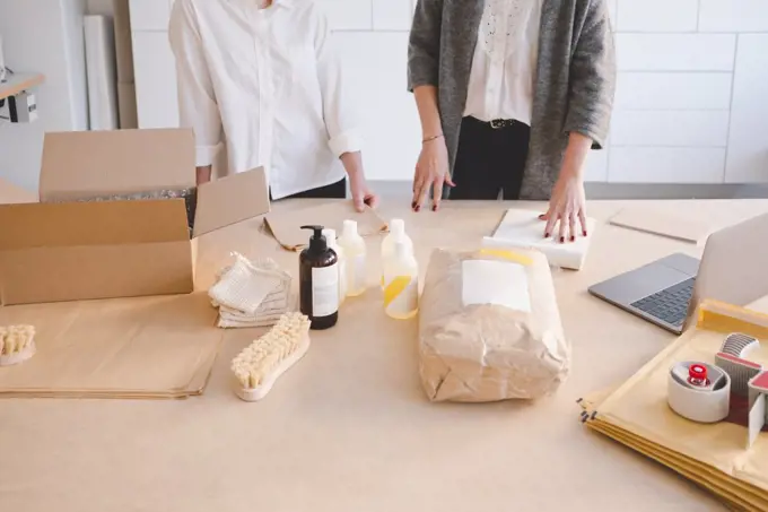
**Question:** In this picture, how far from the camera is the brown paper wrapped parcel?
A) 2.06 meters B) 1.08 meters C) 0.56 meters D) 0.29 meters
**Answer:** A

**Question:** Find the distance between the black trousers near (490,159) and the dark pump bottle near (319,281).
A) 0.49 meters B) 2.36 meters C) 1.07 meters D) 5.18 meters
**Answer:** C

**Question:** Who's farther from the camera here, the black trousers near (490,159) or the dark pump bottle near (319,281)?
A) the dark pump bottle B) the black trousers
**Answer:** B

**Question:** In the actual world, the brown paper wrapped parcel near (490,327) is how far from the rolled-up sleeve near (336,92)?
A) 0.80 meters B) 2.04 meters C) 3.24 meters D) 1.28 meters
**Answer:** D

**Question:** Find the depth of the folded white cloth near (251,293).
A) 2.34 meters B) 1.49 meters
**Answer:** A

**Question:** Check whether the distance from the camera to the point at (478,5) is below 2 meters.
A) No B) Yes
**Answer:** A

